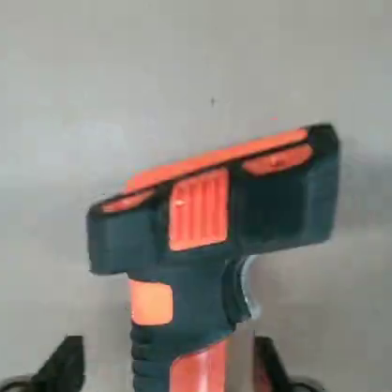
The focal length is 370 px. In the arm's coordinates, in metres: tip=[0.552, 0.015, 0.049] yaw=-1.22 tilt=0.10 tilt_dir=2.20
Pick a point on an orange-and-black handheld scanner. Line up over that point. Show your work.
Orange-and-black handheld scanner: pixel (211, 211)
Spot straight below the gripper: (170, 346)
Offset right in the picture ≈ 0.018 m
Offset up in the picture ≈ 0.061 m
Picture right, in the arm's axes = (cos(yaw), sin(yaw)) = (cos(-1.22), sin(-1.22)) = (0.344, -0.939)
Picture up, in the arm's axes = (-sin(yaw), cos(yaw)) = (0.939, 0.344)
Move = offset right × picture right + offset up × picture up = 0.018 × (0.344, -0.939) + 0.061 × (0.939, 0.344) = (0.063, 0.004) m
Goal = tip + move = (0.552, 0.015) + (0.063, 0.004) = (0.615, 0.019) m
Length of the move = √(0.063² + 0.004²) = 0.063 m
Lined up already (within 0.02 m)? 0.063 ≥ 0.02, so no
